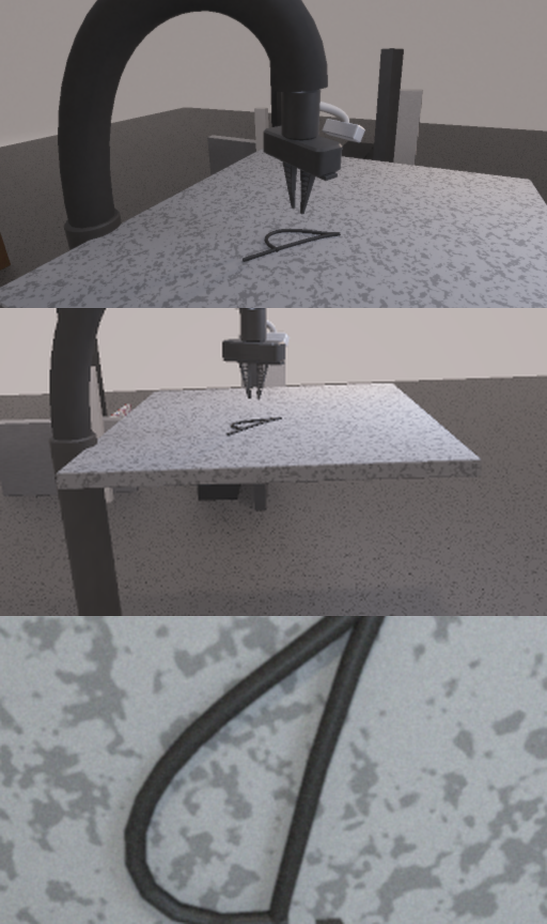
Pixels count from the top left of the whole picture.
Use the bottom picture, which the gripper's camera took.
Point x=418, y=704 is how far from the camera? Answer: 168 millimeters
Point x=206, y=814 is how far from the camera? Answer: 186 millimeters
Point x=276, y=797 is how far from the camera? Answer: 183 millimeters
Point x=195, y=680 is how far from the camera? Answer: 169 millimeters
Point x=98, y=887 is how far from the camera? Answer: 199 millimeters
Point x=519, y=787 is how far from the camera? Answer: 178 millimeters
